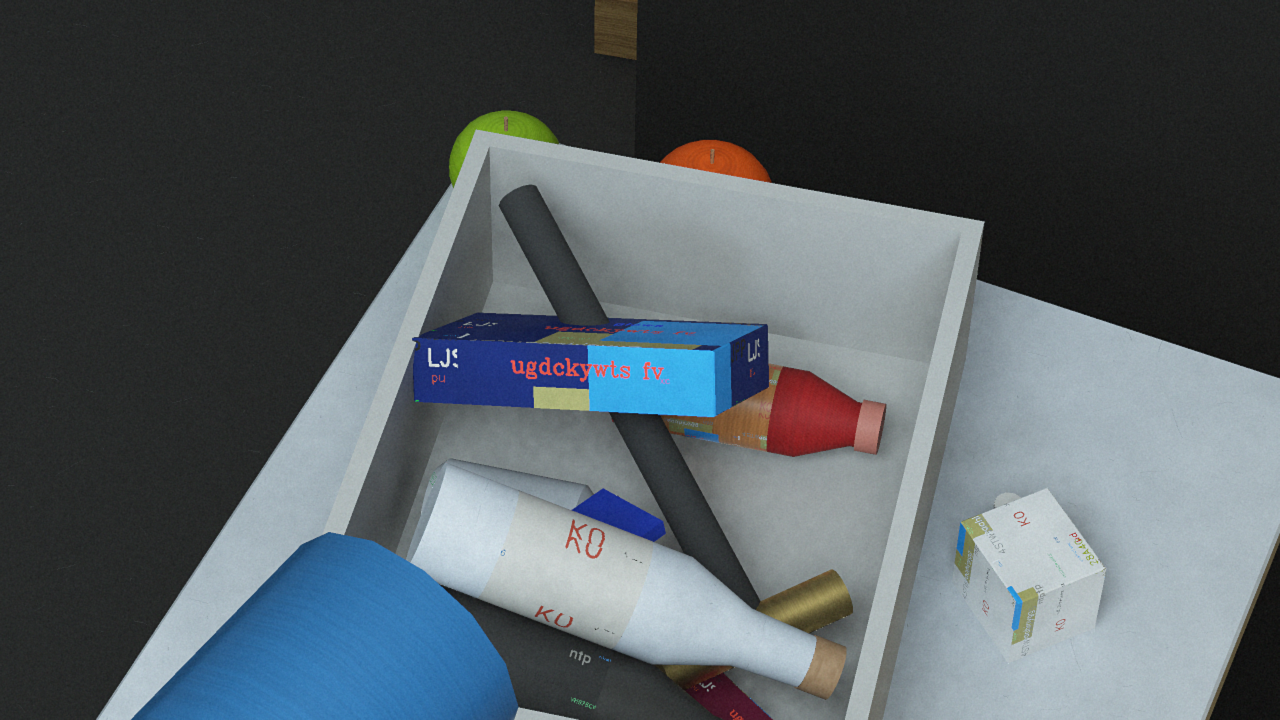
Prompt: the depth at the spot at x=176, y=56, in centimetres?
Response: About 350 centimetres.

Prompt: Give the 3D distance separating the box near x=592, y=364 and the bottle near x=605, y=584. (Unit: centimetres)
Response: About 15 centimetres.

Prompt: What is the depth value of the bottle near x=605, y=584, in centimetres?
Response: About 173 centimetres.

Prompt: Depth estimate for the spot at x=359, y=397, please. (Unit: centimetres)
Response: About 199 centimetres.

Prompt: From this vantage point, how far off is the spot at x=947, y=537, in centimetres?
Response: About 193 centimetres.

